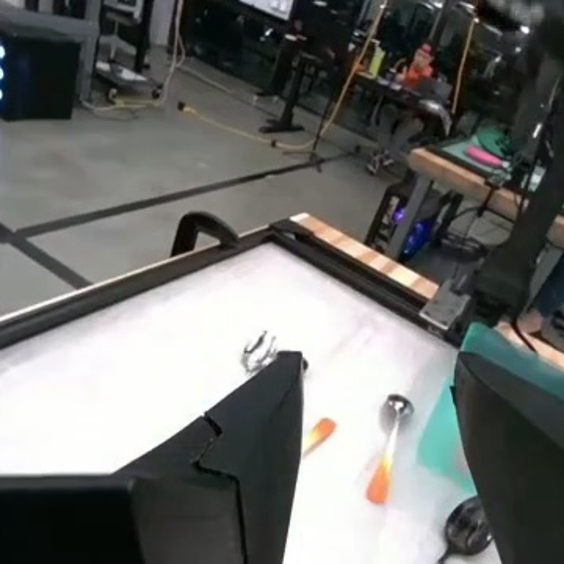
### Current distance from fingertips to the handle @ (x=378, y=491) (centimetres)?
40.6 cm.

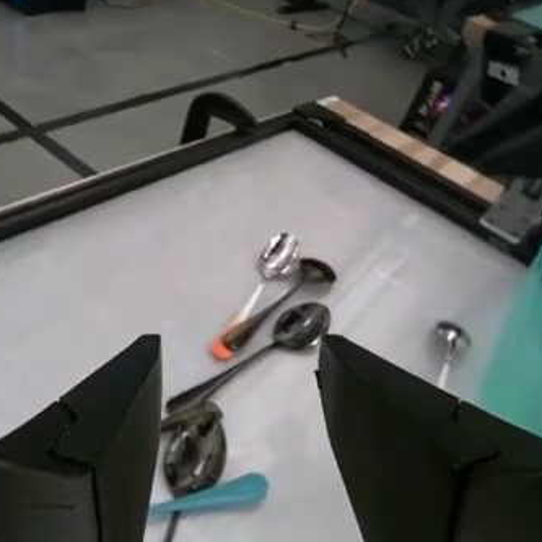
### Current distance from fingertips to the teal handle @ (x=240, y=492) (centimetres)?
24.7 cm.

